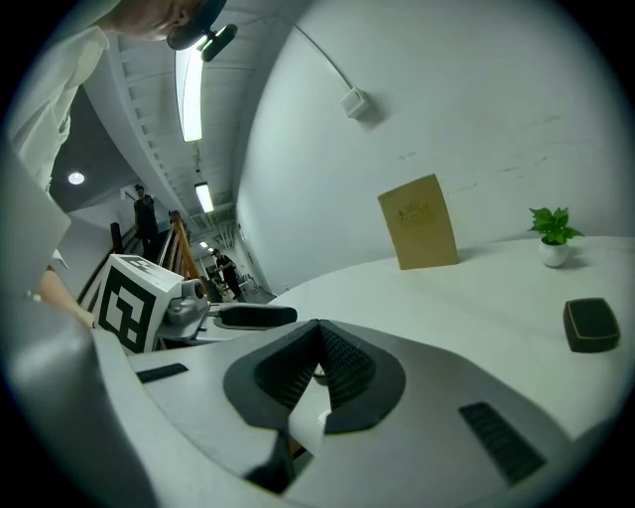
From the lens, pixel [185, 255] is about 2288 mm away.
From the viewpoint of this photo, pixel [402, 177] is 437 mm away.
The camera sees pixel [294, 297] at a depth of 567 mm.
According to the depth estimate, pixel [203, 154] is 1656 mm from the camera.
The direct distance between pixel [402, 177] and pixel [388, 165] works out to 66 mm.
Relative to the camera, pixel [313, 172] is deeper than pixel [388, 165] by 316 mm.
